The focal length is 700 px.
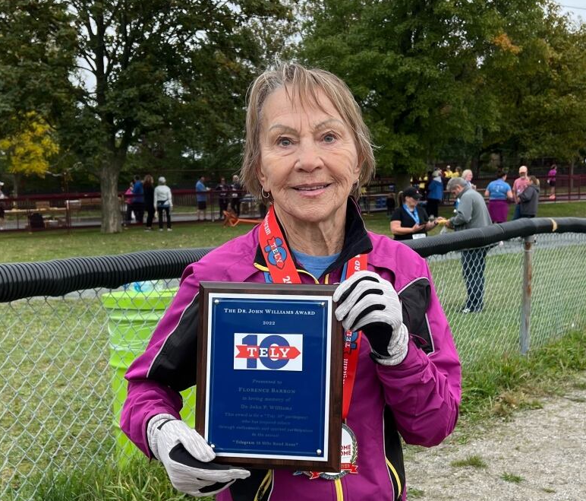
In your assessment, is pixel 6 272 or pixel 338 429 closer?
pixel 338 429

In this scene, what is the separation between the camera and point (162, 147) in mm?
53192

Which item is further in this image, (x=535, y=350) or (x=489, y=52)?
(x=489, y=52)

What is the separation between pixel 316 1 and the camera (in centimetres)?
3130

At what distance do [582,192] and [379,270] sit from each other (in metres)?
41.1

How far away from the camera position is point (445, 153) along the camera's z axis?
172ft

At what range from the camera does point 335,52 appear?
91.8 ft

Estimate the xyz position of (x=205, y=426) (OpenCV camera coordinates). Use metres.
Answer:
(-0.20, 0.41, 1.63)

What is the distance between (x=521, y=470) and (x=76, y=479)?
8.13 feet

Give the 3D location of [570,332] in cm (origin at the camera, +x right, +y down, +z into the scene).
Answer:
(264, 78, 666)

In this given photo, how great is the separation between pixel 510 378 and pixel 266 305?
4168 millimetres

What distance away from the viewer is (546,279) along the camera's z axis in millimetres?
6840

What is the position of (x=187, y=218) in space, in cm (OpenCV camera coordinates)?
(-477, -143, 3149)

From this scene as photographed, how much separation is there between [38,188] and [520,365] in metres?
49.2

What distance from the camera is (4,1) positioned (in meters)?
23.8

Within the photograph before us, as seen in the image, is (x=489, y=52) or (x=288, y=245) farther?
(x=489, y=52)

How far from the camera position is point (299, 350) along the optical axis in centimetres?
163

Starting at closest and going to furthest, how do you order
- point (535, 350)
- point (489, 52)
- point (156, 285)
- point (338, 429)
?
point (338, 429)
point (156, 285)
point (535, 350)
point (489, 52)

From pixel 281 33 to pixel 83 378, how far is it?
110ft

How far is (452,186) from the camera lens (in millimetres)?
11360

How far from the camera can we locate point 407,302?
1.83 m

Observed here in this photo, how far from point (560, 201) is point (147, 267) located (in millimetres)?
38706

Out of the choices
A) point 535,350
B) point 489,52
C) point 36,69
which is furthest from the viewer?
point 489,52
